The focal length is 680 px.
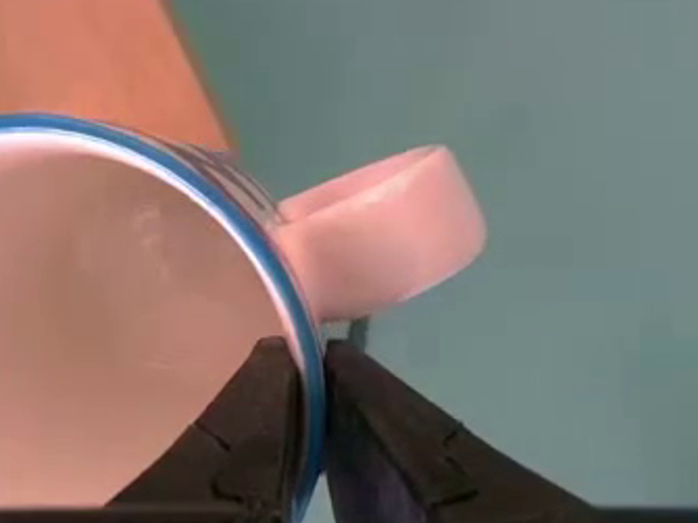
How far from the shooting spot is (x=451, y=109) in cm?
32.5

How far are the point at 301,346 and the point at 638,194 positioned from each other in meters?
0.275

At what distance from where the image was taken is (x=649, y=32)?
311 mm

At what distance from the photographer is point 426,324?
1.148ft

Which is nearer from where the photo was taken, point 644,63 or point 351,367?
point 351,367

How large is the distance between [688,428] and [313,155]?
0.223m

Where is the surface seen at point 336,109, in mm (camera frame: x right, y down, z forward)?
(-7, -74, 329)

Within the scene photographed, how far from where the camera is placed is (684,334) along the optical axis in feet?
1.117

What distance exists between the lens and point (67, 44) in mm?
188

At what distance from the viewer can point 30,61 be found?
19.0 centimetres

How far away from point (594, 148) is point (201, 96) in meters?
0.204

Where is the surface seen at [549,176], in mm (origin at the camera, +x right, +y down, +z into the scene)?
(91, -40, 329)

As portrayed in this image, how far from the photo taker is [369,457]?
7.4cm

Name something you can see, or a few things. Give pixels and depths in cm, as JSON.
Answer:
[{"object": "held mug", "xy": [34, 319], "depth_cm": 13.1}]

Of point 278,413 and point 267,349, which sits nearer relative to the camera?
point 278,413

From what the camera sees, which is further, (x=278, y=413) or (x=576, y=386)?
(x=576, y=386)

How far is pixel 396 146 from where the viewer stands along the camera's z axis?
331 millimetres

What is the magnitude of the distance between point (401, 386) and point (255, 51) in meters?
0.270
